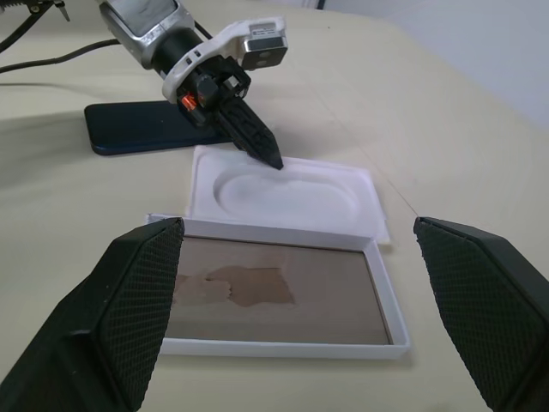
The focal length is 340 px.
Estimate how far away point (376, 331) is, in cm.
22.5
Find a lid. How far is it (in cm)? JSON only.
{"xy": [317, 196], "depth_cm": 31.7}
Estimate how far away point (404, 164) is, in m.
0.388
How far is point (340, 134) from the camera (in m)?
0.413
